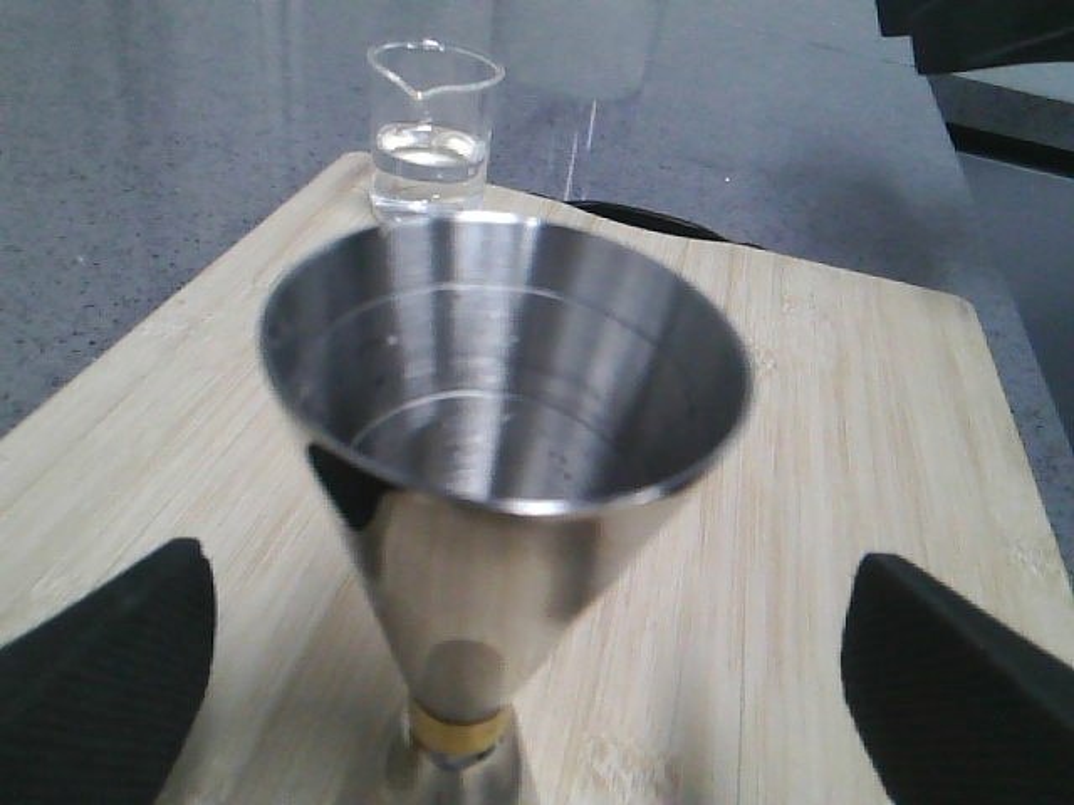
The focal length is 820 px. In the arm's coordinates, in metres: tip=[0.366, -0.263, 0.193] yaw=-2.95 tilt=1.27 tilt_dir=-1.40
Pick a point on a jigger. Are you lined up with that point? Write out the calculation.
Jigger: at (505, 386)
Where the gripper would land, going straight down: (514, 723)
Error right in the picture ≈ -0.007 m
Error up in the picture ≈ 0.011 m
Picture right, in the arm's axes = (cos(yaw), sin(yaw)) = (cos(-2.95), sin(-2.95)) = (-0.982, -0.190)
Picture up, in the arm's axes = (-sin(yaw), cos(yaw)) = (0.190, -0.982)
Move = error right · picture right + error up · picture up = -0.007 · (-0.982, -0.190) + 0.011 · (0.190, -0.982) = (0.009, -0.009) m
Goal = tip + move = (0.366, -0.263) + (0.009, -0.009) = (0.375, -0.272) m
Length of the move = √(0.009² + (-0.009)²) = 0.013 m
Lined up (within 0.02 m)? 0.013 < 0.02, so yes
